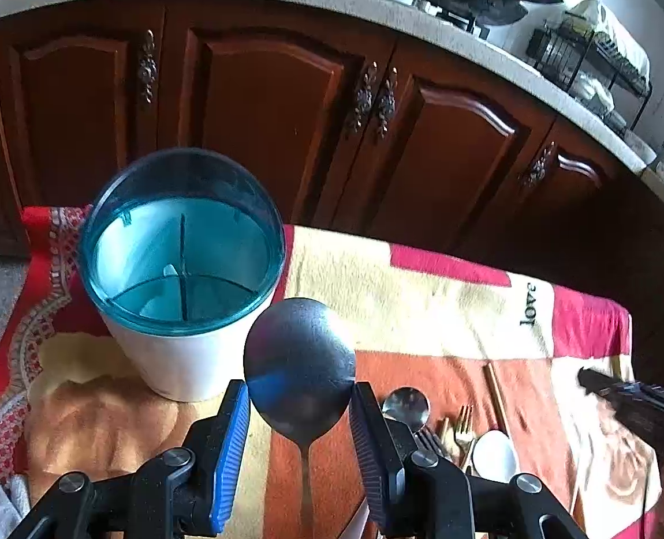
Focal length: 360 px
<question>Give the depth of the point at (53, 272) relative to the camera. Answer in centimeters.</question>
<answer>28.3 centimeters, roughly.</answer>
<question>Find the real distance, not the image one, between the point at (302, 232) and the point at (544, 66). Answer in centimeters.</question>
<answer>I get 128.2 centimeters.</answer>
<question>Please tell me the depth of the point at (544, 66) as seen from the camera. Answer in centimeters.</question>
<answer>The camera is 98.6 centimeters from the point at (544, 66).</answer>
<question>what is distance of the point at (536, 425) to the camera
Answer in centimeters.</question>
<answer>Around 31.8 centimeters.</answer>
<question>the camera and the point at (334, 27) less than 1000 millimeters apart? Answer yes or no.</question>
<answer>yes</answer>
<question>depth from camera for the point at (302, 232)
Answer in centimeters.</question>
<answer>Around 33.1 centimeters.</answer>
